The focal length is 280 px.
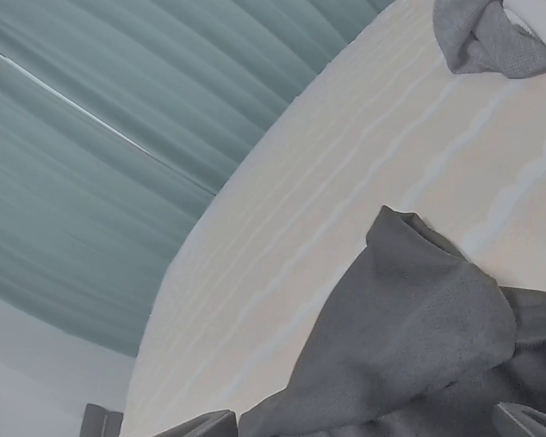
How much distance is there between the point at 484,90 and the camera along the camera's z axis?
19.6 cm

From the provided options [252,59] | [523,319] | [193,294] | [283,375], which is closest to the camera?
[523,319]

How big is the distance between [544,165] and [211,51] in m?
1.40

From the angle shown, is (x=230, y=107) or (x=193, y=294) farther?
(x=230, y=107)

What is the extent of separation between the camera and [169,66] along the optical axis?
49.45 inches

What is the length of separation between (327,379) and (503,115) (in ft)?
0.74

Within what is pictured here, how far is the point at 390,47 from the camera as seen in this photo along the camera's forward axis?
503 mm

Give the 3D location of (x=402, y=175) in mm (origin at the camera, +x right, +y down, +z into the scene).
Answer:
(108, -40, 226)

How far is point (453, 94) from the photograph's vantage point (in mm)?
233

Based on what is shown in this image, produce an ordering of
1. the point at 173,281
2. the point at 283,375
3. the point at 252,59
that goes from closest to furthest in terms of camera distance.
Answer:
the point at 283,375 → the point at 173,281 → the point at 252,59

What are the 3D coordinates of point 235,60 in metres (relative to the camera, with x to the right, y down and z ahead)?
(-0.198, -0.712, 1.255)

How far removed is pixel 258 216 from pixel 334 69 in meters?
0.56

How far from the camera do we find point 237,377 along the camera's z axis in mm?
272

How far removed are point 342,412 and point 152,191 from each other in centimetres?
158.6

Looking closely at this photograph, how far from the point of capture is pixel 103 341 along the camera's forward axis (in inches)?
81.46

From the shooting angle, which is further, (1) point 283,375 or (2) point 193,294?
(2) point 193,294

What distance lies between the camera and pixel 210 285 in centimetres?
53.7

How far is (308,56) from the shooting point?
1.25 metres

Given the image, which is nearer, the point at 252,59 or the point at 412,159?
the point at 412,159

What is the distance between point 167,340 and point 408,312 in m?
0.66

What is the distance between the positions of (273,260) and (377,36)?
669mm

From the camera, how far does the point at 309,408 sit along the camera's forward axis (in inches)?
5.56

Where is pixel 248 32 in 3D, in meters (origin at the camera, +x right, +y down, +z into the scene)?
(-0.147, -0.823, 1.199)
